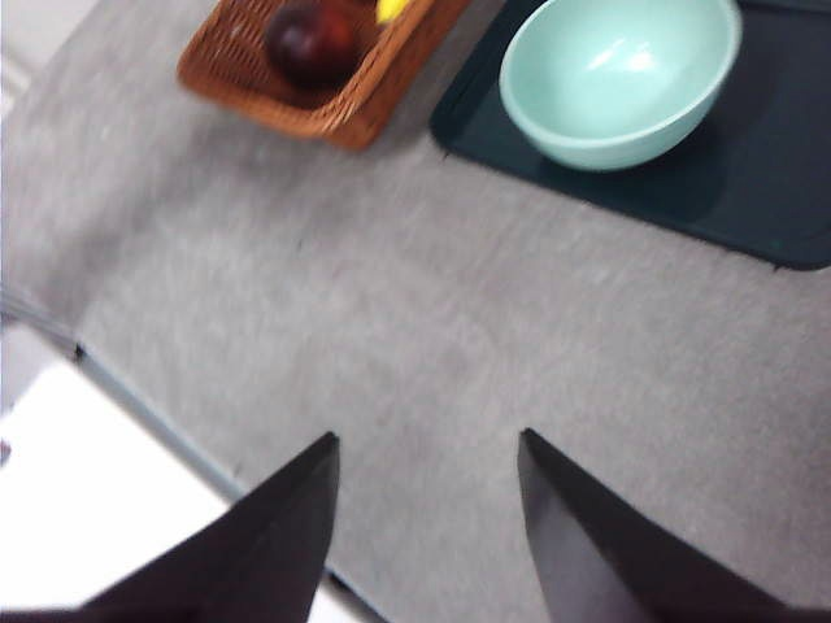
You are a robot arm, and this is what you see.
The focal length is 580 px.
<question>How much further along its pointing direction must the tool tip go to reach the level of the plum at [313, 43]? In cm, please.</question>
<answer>36</answer>
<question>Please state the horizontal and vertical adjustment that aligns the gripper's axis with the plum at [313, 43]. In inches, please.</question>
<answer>left 3, up 4</answer>
